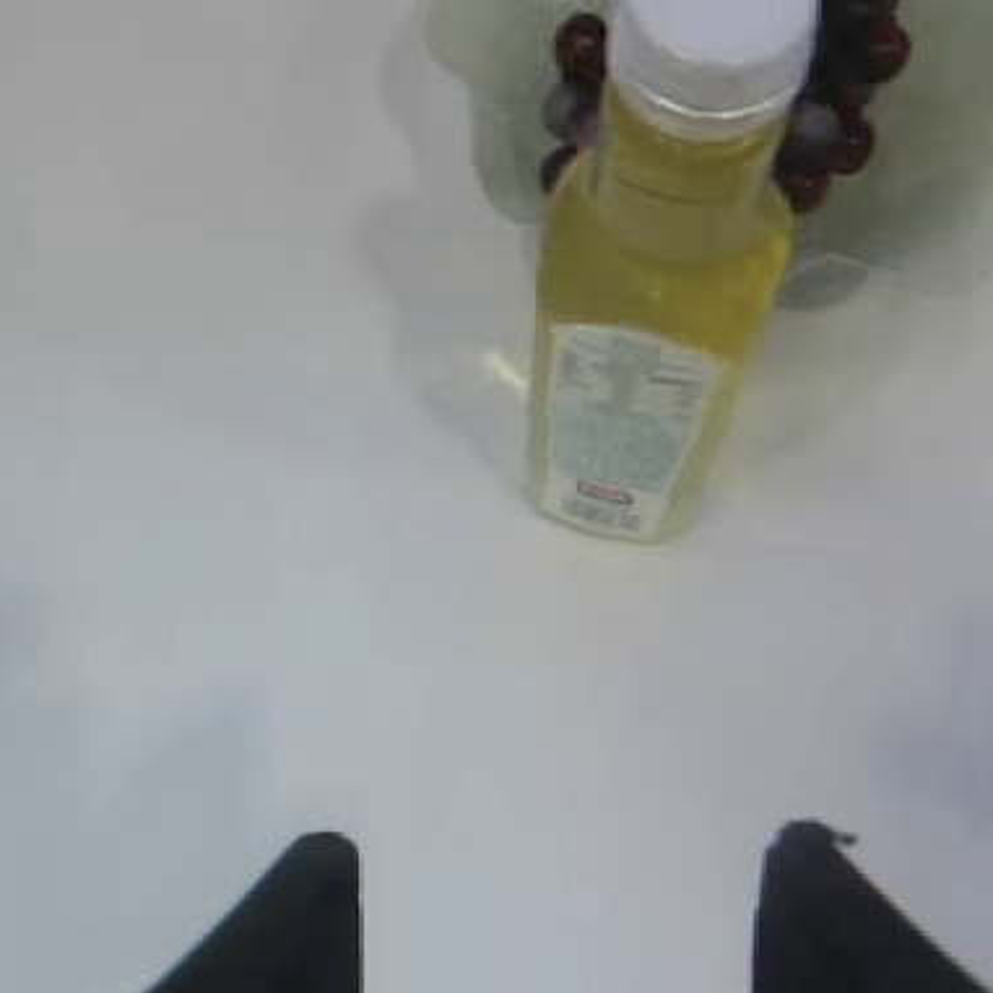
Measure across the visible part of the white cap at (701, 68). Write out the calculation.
Actual size ≈ 3.9 cm
Opposite edges: (612, 68), (807, 68)
Size in the image = 807 - 612 = 195 px
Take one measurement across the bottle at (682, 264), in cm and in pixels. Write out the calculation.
Actual size ≈ 5.8 cm
Opposite edges: (543, 243), (780, 279)
Size in the image = √((780 - 543)² + (279 - 243)²) = 240 px
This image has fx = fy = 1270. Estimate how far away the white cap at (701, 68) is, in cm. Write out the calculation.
Distance = focal length · actual size / size in the image = 1270 · 3.9 / 195 = 25.4 cm
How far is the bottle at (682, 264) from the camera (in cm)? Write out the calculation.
Distance = focal length · actual size / size in the image = 1270 · 5.8 / 240 = 30.7 cm
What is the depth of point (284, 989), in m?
0.090
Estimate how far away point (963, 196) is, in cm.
43.1
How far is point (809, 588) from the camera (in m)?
0.424
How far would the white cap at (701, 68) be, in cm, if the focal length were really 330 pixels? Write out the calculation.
Distance = focal length · actual size / size in the image = 330 · 3.9 / 195 = 6.6 cm
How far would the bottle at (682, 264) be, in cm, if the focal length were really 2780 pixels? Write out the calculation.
Distance = focal length · actual size / size in the image = 2780 · 5.8 / 240 = 67.2 cm
